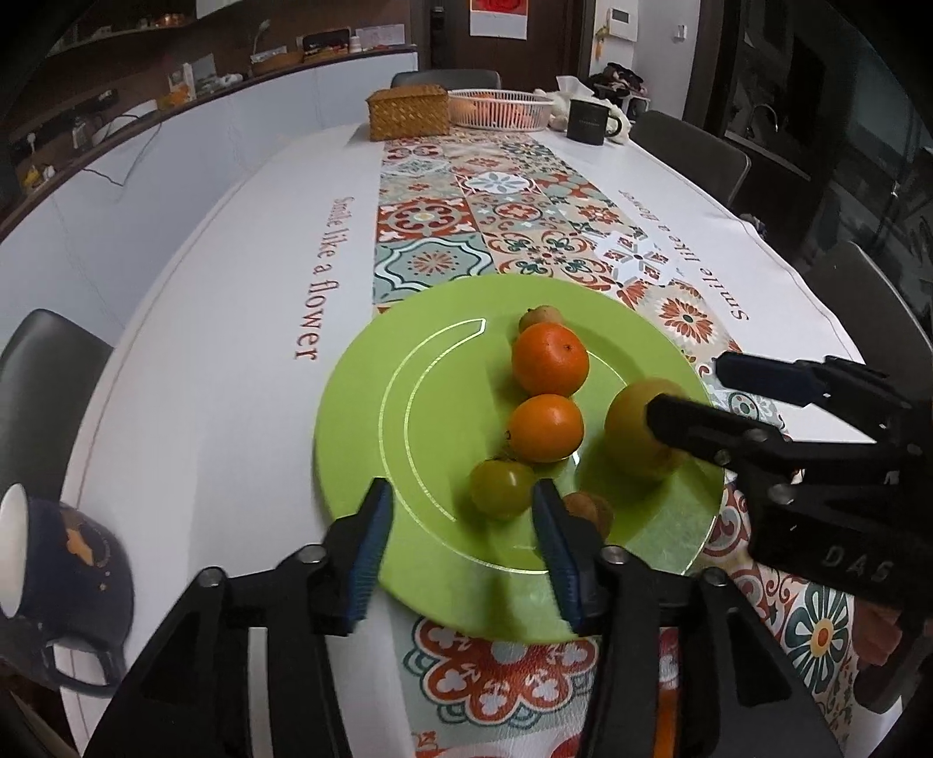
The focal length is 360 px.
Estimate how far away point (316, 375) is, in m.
0.212
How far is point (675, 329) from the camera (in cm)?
24.1
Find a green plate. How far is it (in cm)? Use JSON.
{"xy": [362, 432], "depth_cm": 17.1}
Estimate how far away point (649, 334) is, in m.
0.208
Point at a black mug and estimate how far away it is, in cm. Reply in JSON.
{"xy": [590, 120], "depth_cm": 53.5}
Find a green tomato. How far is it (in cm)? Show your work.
Location: (502, 487)
Edge pixels: (498, 518), (504, 460)
Size in the image = sqrt((504 - 498)**2 + (518 - 460)**2) = 58 px
True size ~ 2.5 cm
Depth = focal length * true size / size in the image = 360 * 2.5 / 58 = 15.5 cm
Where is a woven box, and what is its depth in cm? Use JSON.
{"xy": [409, 111], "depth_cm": 51.3}
